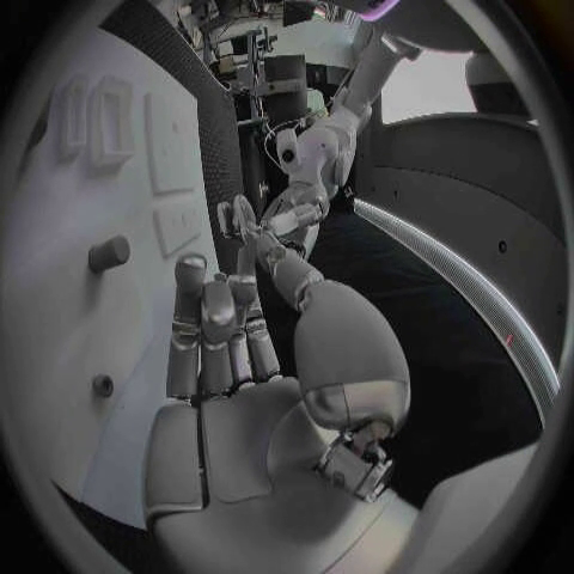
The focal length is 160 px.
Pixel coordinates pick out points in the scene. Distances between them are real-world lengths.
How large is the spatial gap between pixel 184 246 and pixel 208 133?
0.25 m

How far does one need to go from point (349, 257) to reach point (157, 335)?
70.92 inches

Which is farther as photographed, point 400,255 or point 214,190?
point 400,255

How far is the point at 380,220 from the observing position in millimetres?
2036

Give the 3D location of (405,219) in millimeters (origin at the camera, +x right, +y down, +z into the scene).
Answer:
(1476, -648, 1526)

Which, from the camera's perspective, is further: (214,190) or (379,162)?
(379,162)

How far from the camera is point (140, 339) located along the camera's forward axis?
0.12m

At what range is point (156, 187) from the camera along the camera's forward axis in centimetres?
14.6

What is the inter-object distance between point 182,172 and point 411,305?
1.45m

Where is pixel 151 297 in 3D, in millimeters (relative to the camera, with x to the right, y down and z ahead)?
(-148, 9, 146)

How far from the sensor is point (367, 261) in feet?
5.15

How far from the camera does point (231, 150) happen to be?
480mm

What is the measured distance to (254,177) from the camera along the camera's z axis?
1.37 meters

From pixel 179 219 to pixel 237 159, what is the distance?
0.49 metres

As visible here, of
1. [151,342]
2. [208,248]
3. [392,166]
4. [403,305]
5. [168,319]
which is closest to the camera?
[151,342]

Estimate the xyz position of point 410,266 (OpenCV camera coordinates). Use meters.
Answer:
(1.315, -0.173, 1.337)

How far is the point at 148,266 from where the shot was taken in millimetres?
144

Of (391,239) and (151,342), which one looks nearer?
(151,342)

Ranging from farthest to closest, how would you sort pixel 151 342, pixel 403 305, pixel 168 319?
pixel 403 305 > pixel 168 319 > pixel 151 342

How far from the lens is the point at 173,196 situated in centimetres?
18.7

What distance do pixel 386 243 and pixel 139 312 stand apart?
2.22m

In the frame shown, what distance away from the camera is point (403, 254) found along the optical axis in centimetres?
150.3

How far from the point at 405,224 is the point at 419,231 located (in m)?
0.23
